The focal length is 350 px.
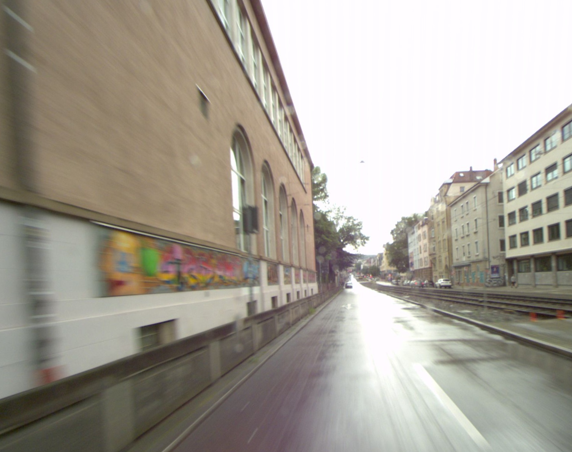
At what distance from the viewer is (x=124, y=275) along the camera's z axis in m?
6.86

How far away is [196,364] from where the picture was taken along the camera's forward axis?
4648mm

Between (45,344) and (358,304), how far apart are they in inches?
632

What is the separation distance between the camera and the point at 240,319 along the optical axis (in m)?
12.5

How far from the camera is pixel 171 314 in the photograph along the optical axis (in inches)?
322

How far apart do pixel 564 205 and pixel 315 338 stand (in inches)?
1301

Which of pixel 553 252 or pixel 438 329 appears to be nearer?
pixel 438 329

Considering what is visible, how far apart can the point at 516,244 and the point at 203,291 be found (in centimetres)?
4243

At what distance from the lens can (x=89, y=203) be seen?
648 centimetres

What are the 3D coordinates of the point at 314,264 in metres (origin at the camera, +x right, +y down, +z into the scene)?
(3.54, 4.35, 38.81)

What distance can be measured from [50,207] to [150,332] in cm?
316

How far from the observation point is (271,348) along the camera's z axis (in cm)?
822

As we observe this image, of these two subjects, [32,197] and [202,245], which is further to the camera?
[202,245]

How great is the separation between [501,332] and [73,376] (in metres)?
9.01

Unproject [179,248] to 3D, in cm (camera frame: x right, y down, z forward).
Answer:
(-246, 61, 899)

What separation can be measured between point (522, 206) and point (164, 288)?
144 feet

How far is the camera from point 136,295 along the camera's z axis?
7.10 meters

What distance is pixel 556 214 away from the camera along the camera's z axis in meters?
30.9

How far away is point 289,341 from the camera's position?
366 inches

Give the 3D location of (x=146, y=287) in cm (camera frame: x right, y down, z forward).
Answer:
(-268, 129, 745)

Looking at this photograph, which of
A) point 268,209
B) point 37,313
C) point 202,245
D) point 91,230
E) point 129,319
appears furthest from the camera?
point 268,209

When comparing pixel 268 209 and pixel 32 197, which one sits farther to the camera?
pixel 268 209

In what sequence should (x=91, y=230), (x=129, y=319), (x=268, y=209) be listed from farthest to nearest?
(x=268, y=209)
(x=129, y=319)
(x=91, y=230)
